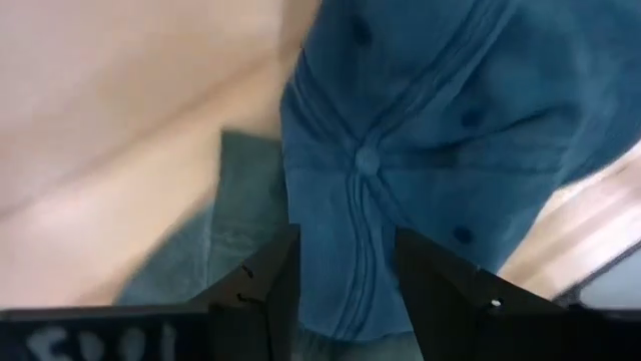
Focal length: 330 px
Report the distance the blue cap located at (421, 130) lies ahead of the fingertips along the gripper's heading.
roughly 2.2 inches
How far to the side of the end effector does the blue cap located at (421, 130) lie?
1.4 inches right
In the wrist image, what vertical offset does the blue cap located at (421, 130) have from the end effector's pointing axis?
1.0 inches up
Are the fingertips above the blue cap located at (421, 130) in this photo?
no
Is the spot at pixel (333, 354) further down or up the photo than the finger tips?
down
